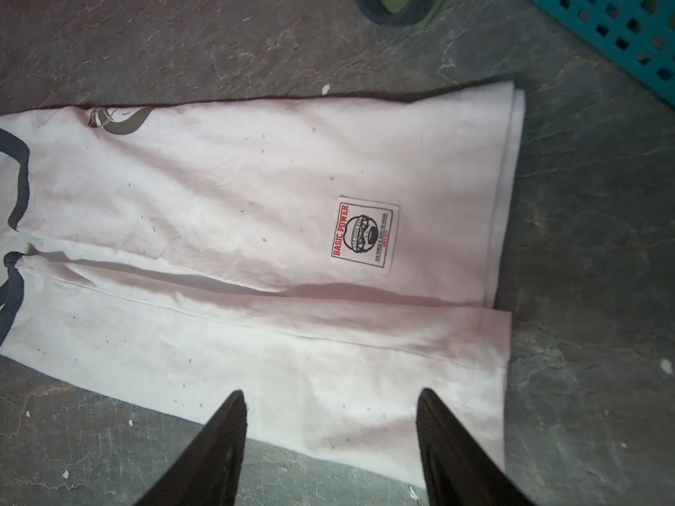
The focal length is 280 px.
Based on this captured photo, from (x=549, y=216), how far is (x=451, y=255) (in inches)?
2.08

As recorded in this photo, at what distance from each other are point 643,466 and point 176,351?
0.28 m

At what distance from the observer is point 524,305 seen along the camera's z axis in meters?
0.16

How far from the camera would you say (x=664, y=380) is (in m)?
0.14

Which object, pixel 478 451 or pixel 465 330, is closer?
pixel 478 451

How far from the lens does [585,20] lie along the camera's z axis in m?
0.14

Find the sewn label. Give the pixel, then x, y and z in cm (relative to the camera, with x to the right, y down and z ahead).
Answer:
(365, 234), at (1.8, -1.1, 18.4)

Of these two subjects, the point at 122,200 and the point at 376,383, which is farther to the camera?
the point at 122,200

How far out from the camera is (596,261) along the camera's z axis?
0.15 metres

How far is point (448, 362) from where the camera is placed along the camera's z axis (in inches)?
6.26

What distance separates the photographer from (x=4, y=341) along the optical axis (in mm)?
291

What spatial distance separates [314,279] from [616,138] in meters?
0.18

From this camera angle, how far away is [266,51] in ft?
0.71

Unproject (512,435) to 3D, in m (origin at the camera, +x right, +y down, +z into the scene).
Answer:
(0.093, 0.091, 0.157)

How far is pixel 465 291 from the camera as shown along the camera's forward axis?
0.17m

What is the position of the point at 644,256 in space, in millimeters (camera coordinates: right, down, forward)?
(149, 1, 143)

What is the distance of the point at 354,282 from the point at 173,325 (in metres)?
0.15

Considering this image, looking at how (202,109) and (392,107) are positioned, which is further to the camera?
(202,109)
